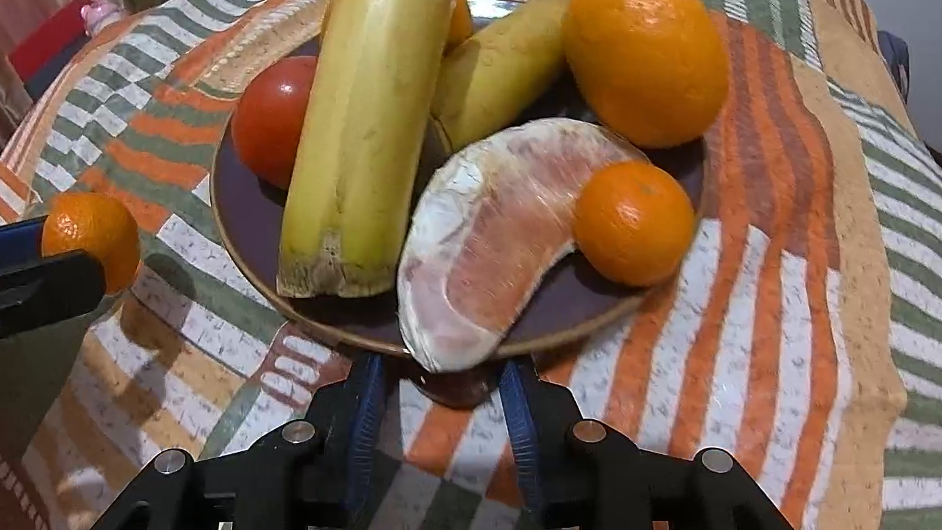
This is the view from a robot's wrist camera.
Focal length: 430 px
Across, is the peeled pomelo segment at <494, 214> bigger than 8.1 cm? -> no
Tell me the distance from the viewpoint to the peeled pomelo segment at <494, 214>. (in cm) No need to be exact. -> 11 cm
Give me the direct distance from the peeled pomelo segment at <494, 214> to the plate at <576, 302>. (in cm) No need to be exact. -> 3 cm
